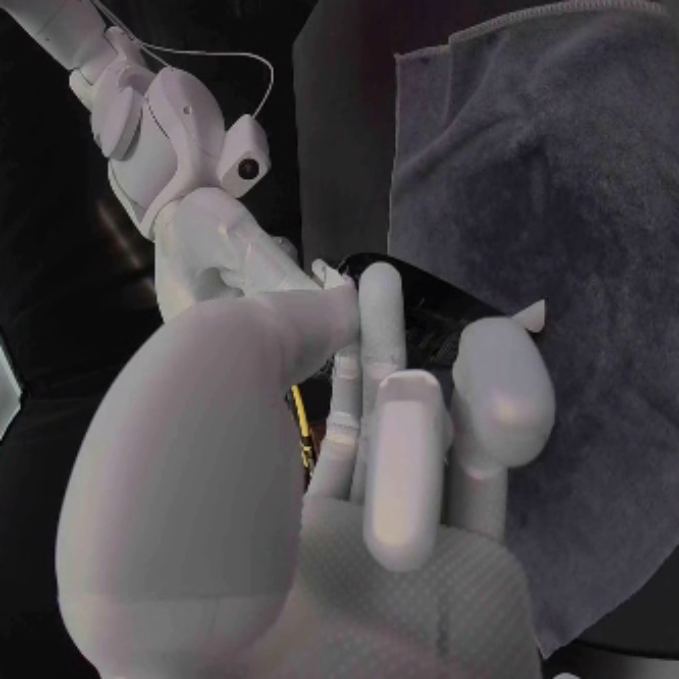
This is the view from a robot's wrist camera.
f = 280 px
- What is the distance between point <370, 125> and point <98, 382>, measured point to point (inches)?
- 57.2 in.
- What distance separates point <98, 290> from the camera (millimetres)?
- 904 mm.
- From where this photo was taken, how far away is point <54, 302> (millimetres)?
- 821 mm.
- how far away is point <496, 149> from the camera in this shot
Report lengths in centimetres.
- 15.7 cm.
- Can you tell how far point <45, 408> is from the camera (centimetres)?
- 85.0 cm.
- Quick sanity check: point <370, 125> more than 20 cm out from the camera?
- Yes.
